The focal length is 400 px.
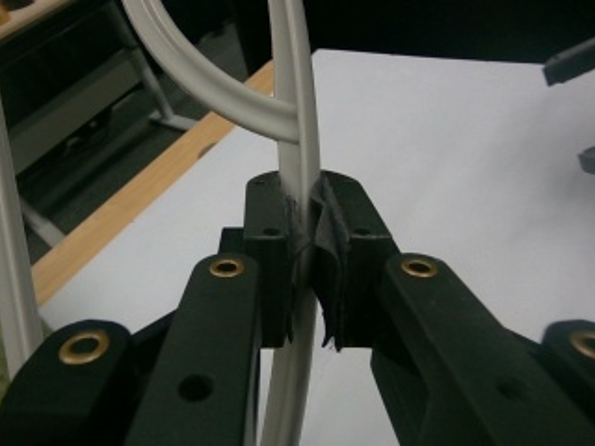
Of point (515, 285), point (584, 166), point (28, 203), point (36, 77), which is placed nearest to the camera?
point (584, 166)

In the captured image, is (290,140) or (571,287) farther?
(571,287)

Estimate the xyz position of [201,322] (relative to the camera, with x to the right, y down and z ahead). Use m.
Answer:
(-0.015, 0.015, 0.062)

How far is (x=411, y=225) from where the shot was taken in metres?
0.369

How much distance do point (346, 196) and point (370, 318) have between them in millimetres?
29

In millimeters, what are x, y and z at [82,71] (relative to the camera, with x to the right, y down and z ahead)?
(-906, -640, 1630)

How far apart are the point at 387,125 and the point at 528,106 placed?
0.484ft

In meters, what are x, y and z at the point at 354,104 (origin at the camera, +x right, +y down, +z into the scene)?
(0.072, -0.153, 0.526)

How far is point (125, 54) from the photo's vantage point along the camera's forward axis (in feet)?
5.401

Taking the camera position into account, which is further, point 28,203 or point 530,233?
point 28,203

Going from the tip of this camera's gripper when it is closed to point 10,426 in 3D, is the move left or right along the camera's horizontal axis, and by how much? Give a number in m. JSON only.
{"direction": "left", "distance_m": 0.039}

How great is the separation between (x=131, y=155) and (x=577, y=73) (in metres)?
1.749

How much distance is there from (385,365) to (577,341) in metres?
0.033

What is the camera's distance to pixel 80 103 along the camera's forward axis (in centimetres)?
162.3

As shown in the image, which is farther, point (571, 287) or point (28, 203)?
point (28, 203)

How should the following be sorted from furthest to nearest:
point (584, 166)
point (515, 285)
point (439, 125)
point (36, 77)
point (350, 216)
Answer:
point (36, 77) → point (439, 125) → point (515, 285) → point (584, 166) → point (350, 216)

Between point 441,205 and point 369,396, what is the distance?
18.7 centimetres

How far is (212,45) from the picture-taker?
7.921 ft

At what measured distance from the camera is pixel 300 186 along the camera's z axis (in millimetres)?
105

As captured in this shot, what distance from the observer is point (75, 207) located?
1.585 metres

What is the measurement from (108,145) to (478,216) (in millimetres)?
1881

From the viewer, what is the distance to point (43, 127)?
1.538m

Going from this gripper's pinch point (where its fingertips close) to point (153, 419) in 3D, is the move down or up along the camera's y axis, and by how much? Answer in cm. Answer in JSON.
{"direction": "down", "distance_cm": 1.7}

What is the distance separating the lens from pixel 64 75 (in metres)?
1.578

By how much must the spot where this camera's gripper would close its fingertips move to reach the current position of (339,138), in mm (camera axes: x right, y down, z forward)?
(46, -108, 372)

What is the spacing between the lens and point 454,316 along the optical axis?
0.066m

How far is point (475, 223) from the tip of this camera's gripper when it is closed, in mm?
284
